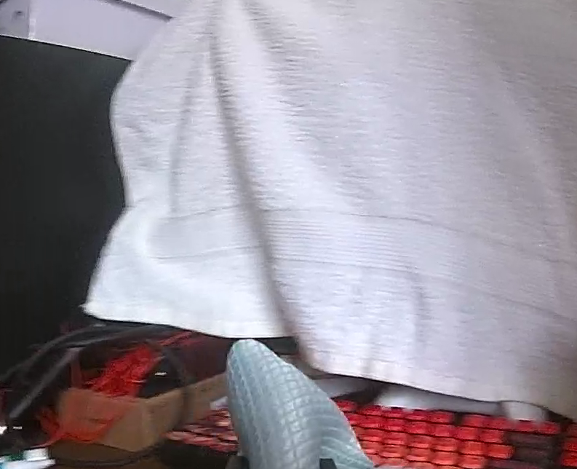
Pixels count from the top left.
Input: By how much does the camera's distance to the surface at (356, 55) exceed its distance to the surface at (565, 53)? (Unit: cm) Roughly is fine.
Output: 7cm
Input: Who's farther from the camera here, the surface at (510, 23) or the surface at (132, 287)?
Output: The surface at (132, 287)
Input: depth check: the surface at (458, 447) vs the surface at (519, 157), which is farther
Output: The surface at (519, 157)
Input: how about the surface at (265, 4), is it farther than 28cm from the camera
Return a boolean.
Output: True
